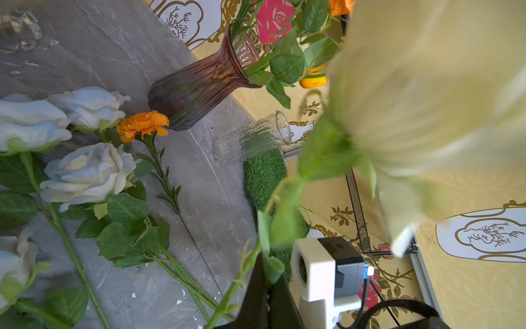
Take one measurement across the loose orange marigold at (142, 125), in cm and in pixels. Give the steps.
Actual span ≈ 3.3 cm
Opposite edges: (140, 113), (144, 134)
Span in pixels = √((144 - 140)² + (134 - 113)²) = 21 px
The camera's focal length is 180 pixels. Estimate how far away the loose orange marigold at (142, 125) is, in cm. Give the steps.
Depth = focal length × actual span / span in pixels = 180 × 3.3 / 21 = 28.3 cm
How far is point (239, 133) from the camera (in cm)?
45.1
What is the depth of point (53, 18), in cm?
26.7
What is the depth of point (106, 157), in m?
0.20
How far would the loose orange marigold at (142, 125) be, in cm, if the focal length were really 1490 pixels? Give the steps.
Depth = focal length × actual span / span in pixels = 1490 × 3.3 / 21 = 234.1 cm
